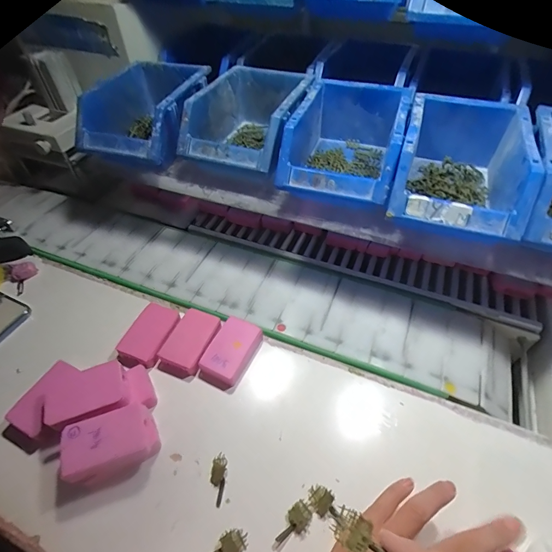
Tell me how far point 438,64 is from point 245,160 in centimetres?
33.6

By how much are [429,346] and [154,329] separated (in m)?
0.318

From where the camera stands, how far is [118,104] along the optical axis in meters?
0.491

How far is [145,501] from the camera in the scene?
0.310 metres

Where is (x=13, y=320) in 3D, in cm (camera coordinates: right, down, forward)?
(-33.1, 5.6, 43.8)

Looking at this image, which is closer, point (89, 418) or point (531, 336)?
point (89, 418)

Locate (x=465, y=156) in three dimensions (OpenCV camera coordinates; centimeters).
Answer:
(24.0, -15.1, 43.8)

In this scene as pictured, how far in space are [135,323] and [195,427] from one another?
5.64 inches

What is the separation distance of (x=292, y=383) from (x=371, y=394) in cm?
17.0

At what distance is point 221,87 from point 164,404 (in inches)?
15.45

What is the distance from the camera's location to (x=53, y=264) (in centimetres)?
50.7

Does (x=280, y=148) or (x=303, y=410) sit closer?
(x=280, y=148)

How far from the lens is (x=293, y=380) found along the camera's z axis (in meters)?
0.767

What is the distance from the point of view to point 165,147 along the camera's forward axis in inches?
17.02

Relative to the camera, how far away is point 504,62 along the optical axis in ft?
1.583

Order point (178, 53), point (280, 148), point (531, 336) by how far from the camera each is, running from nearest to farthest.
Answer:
point (280, 148) → point (531, 336) → point (178, 53)

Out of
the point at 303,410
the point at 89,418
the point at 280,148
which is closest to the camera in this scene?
the point at 89,418

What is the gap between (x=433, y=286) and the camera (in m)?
0.464

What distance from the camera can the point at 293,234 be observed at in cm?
53.5

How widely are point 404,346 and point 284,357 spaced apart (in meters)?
0.387

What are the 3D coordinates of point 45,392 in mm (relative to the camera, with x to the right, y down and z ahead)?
(-236, 119, 354)

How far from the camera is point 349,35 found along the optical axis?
537 millimetres

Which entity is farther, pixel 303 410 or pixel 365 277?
pixel 303 410
